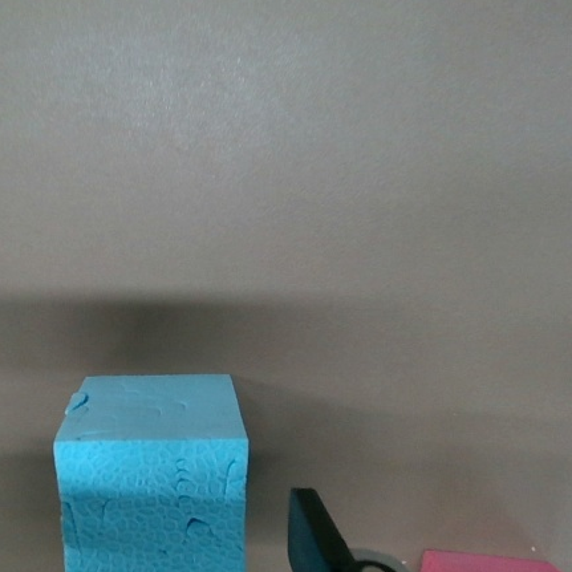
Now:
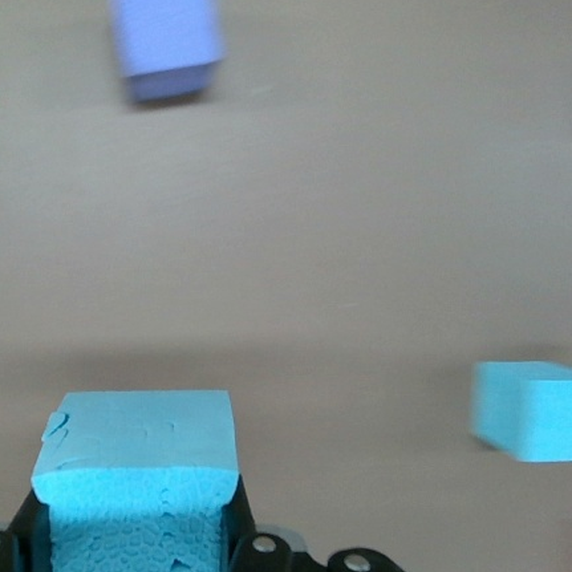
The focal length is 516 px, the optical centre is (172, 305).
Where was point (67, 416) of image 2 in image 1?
moved
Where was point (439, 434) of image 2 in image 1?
out of view
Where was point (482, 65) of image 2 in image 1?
out of view
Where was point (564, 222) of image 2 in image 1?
out of view
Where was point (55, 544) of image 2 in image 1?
on the gripper
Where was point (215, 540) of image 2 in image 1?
moved
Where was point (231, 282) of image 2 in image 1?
out of view
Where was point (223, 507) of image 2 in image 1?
on the gripper
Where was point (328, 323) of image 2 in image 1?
out of view
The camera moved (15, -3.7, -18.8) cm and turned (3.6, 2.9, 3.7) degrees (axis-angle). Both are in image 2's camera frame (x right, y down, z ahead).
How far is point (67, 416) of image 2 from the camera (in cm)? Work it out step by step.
Match in image 1: it moved, so can't triangulate
Estimated depth ≈ 17.1 cm
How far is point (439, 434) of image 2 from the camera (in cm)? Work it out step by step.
Match in image 1: out of view, so can't triangulate
Estimated depth ≈ 42.8 cm
